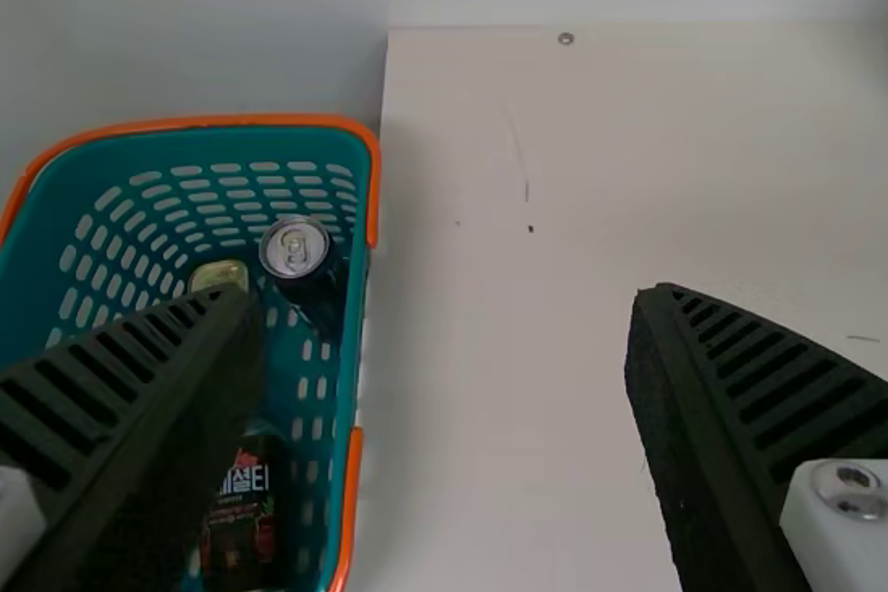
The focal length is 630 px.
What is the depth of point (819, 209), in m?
0.510
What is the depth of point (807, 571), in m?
0.063
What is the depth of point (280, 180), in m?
0.562
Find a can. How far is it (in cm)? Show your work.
Pixel: (300, 254)
Endpoints: (284, 297), (340, 258)
Apparent span = sqrt((340 - 284)^2 + (297 - 258)^2) = 68 px
Real span: about 5.4 cm
Depth = focal length * real span / apparent span = 630 * 5.4 / 68 = 50.0 cm
